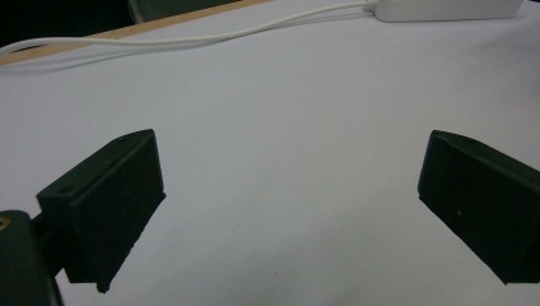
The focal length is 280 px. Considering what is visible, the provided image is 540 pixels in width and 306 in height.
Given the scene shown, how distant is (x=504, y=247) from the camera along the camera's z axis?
6.7 cm

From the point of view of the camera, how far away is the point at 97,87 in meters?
0.31

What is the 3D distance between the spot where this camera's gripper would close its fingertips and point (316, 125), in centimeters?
14.8

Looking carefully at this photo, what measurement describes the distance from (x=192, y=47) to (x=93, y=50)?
0.14 m

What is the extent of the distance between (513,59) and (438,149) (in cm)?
35.9

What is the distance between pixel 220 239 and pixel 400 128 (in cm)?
18.2

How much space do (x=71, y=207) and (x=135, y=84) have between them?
290 mm

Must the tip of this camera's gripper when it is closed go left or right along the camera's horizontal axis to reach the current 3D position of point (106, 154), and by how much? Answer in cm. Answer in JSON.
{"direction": "left", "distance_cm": 5.6}

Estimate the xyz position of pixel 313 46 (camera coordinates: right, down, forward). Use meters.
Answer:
(0.058, -0.141, 0.366)

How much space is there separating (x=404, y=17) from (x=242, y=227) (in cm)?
39.9

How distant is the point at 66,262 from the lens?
0.06 m

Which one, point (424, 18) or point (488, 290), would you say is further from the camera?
point (424, 18)

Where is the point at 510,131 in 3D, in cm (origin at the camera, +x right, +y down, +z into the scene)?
(20.9, -1.9, 23.8)

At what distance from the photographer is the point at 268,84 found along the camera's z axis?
304mm

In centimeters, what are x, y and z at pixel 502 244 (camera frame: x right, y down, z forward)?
(5.7, 2.2, 6.8)

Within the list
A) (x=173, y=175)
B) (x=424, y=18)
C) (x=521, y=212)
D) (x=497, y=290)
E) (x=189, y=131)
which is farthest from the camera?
(x=424, y=18)

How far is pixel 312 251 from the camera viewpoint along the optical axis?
169 millimetres

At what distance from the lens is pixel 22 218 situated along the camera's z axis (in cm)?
6.0

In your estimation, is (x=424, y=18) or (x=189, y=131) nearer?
(x=189, y=131)

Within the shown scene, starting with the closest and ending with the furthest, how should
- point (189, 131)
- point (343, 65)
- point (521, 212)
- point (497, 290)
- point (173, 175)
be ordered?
point (521, 212)
point (497, 290)
point (173, 175)
point (189, 131)
point (343, 65)

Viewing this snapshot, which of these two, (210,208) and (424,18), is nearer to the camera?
(210,208)

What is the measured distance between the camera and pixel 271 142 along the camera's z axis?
0.786 feet

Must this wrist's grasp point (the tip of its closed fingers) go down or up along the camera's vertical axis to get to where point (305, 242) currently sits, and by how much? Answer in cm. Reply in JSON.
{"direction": "down", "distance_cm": 5.4}

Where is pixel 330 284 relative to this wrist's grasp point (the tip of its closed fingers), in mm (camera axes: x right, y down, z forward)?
(24, 72, 43)

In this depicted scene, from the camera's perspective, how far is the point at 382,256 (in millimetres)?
165

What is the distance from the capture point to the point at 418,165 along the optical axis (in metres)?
0.21

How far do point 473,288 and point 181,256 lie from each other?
0.17 metres
